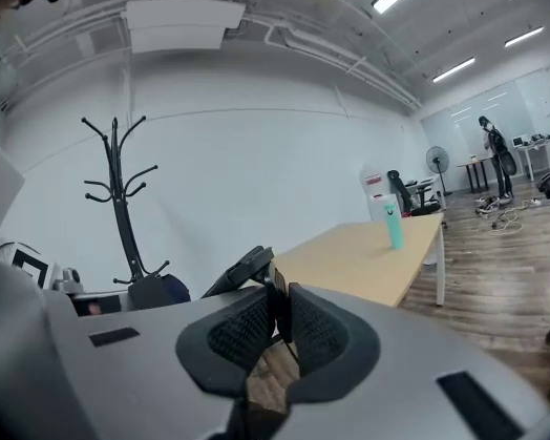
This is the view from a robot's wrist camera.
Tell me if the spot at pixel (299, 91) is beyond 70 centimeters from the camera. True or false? true
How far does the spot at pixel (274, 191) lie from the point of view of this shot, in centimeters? approx. 144.9 centimeters
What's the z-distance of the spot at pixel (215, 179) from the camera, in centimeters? approx. 124.5 centimeters
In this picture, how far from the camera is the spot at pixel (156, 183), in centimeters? approx. 105.3 centimeters
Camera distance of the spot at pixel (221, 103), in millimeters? approx. 1316 millimeters
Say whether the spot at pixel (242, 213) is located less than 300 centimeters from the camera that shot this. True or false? true
